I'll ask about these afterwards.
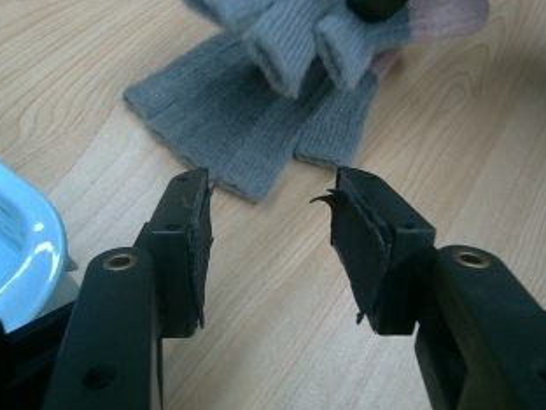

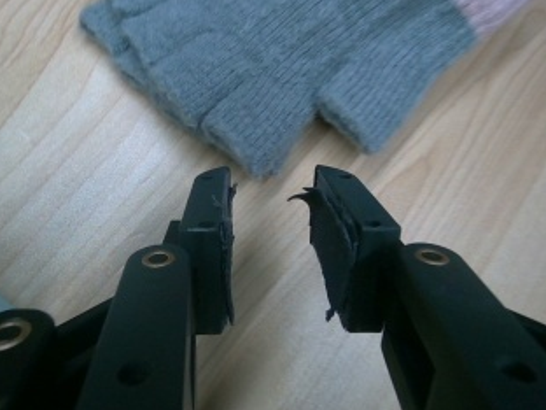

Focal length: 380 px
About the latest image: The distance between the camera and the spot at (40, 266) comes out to 0.110 metres.
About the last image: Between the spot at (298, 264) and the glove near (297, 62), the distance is 0.074 metres.
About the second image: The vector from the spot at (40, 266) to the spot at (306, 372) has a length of 0.087 metres.
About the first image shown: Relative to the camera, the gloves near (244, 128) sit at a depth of 0.192 metres.
